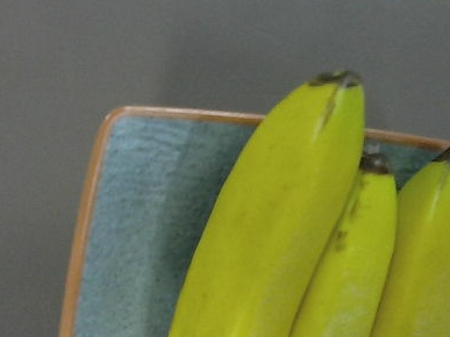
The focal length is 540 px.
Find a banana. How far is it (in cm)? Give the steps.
Location: (277, 209)
Opposite edges: (202, 235), (312, 271)
Size in pixels = sqrt((312 - 202)^2 + (271 - 235)^2) = 116 px
True size ≈ 3.5 cm
Distance = focal length * true size / size in pixels = 540 * 3.5 / 116 = 16.3 cm
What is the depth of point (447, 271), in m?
0.186
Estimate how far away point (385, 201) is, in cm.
17.7
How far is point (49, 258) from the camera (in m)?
0.229
